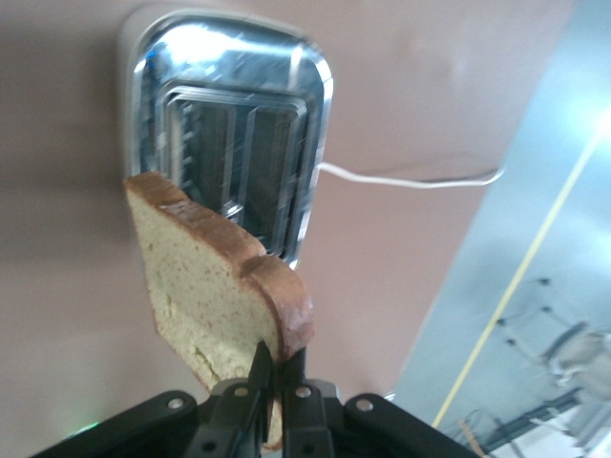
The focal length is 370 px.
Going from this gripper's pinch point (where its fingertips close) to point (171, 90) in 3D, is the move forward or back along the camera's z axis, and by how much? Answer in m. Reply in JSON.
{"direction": "forward", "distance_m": 0.086}

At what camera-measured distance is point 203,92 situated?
260 millimetres

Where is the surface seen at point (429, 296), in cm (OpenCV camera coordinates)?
(28.9, 15.7, 88.0)

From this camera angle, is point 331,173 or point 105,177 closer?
point 105,177

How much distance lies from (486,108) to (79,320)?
0.733m

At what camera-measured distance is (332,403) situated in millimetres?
119

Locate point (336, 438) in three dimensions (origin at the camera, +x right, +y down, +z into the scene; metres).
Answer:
(0.008, 0.061, 0.107)

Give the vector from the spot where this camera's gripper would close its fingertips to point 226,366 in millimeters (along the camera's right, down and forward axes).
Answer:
(-30, 9, 21)

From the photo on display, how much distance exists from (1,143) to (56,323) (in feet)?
0.816

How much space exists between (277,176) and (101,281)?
31.3cm

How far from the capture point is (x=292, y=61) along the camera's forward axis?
10.91 inches

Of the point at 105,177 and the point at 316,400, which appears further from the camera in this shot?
the point at 105,177

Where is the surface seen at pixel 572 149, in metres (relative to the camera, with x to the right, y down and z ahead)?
(1.718, -0.528, 2.377)

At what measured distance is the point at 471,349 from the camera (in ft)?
10.580

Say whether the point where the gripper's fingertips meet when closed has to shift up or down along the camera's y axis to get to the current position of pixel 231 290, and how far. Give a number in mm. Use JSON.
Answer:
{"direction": "up", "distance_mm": 34}

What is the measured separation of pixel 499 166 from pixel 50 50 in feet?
2.471

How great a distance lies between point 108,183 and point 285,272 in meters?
0.371

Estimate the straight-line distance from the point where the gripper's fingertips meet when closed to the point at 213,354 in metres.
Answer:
0.047

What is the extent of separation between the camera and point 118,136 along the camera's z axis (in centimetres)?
41.5

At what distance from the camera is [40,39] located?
34.4cm

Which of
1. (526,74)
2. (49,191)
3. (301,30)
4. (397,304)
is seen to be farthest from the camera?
(397,304)

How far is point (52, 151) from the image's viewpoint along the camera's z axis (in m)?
0.392

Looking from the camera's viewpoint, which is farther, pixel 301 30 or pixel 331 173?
pixel 331 173

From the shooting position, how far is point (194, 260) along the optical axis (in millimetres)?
172

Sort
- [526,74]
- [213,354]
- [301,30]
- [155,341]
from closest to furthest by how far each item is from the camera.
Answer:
[213,354], [301,30], [155,341], [526,74]

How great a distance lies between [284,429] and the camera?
0.094 meters

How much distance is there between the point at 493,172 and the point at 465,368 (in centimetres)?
314.9
